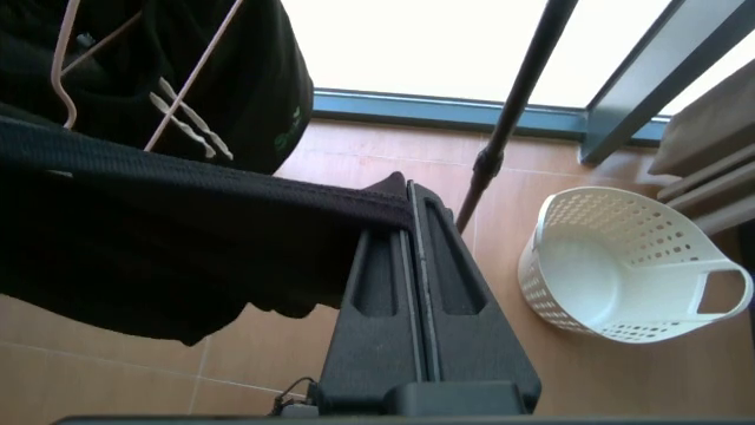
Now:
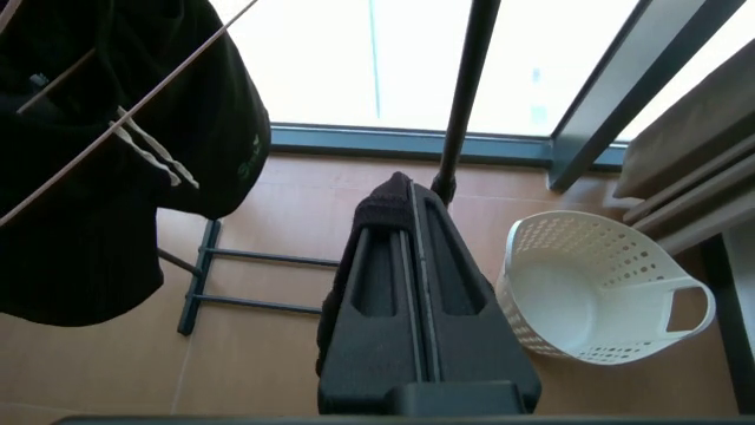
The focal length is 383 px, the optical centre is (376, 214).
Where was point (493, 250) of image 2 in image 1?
[521, 224]
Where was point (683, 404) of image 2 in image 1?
[704, 384]
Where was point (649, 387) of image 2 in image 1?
[670, 366]
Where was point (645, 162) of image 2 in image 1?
[687, 139]
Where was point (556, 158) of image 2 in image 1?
[590, 131]
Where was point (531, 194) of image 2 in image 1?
[561, 167]
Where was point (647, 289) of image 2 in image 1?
[678, 270]
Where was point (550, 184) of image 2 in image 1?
[581, 158]
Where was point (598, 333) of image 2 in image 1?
[623, 310]
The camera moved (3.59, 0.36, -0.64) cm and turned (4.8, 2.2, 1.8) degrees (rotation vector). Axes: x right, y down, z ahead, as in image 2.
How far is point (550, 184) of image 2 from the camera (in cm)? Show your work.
Same point in image 1: (581, 158)
Lens distortion: small
Corrected for the turn = (581, 158) rotated by (-4.8, -2.2, -1.8) degrees = (559, 185)
Parallax in x = 559 − 550 = 9 px, too small to triangulate
Depth ≈ 136.5 cm
